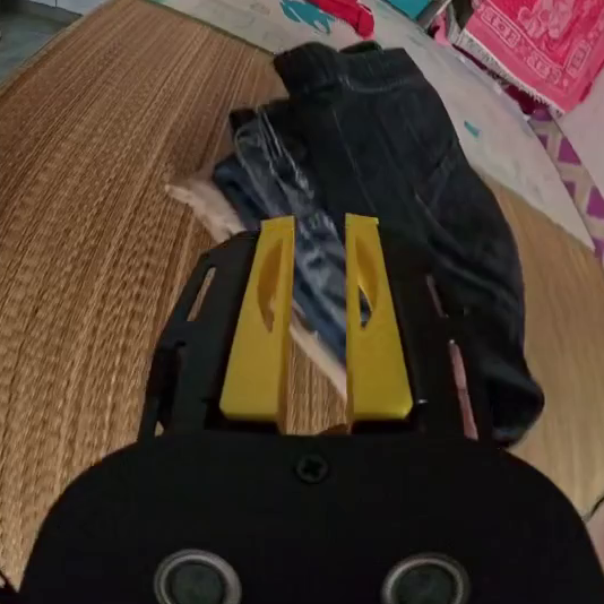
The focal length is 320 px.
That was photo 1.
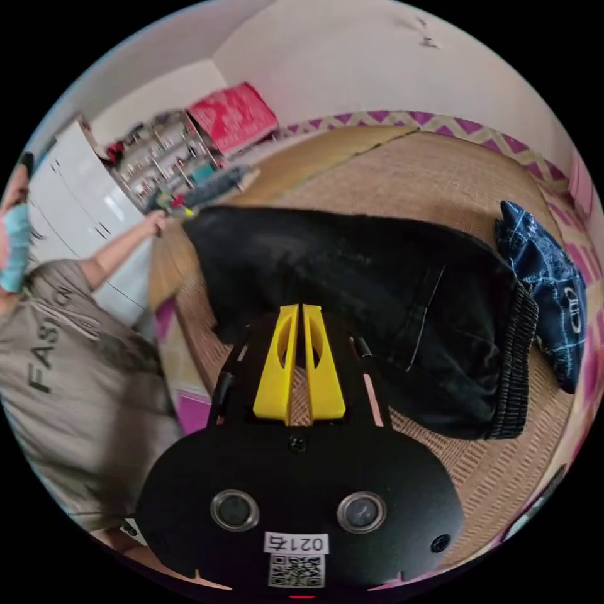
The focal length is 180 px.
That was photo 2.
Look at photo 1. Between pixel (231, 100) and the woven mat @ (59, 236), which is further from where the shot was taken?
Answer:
pixel (231, 100)
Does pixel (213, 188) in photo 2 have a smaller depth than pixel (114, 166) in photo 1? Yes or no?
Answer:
no
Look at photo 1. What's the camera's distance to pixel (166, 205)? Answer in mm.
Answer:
439
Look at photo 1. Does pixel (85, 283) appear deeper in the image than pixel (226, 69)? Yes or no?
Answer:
no
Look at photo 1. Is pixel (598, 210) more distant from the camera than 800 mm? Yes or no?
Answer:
yes
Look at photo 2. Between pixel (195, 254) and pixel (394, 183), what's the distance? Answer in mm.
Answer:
1054
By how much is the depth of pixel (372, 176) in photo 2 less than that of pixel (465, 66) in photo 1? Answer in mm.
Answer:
904
